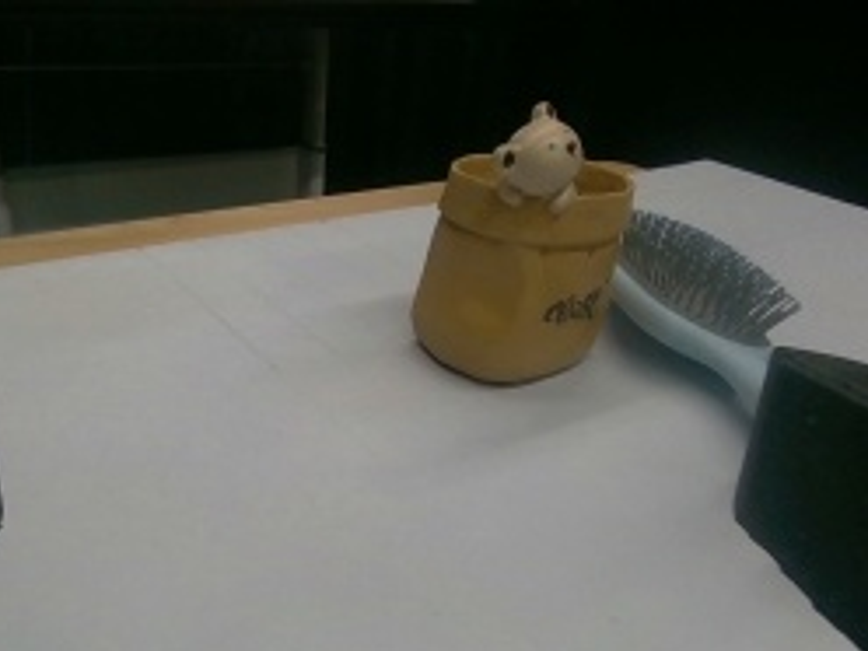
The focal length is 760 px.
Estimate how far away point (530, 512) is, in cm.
24.6
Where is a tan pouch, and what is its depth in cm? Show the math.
Location: (516, 278)
Edge pixels: (489, 384), (558, 120)
Span in the image = sqrt((558 - 489)^2 + (384 - 120)^2) = 273 px
True span ≈ 10.2 cm
Depth = focal length * true span / span in the image = 760 * 10.2 / 273 = 28.4 cm
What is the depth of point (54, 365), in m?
0.31
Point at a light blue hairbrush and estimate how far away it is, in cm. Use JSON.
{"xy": [708, 278], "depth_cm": 34.0}
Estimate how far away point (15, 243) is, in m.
0.45
